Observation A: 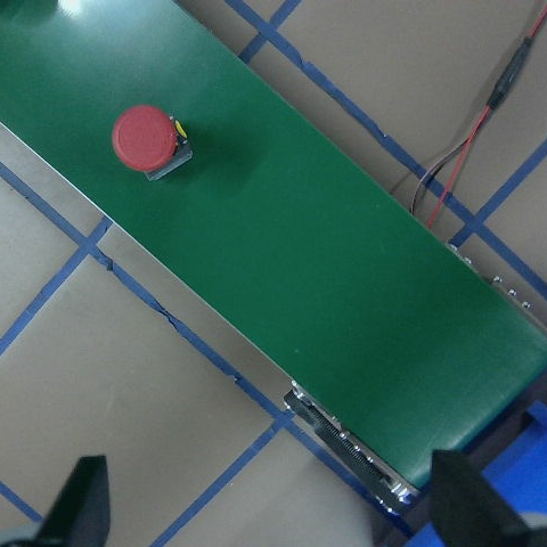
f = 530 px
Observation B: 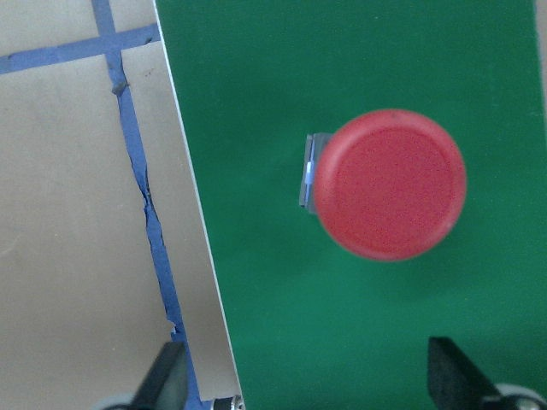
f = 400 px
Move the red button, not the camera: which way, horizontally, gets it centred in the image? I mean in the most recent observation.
left
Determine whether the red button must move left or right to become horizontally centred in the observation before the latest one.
right
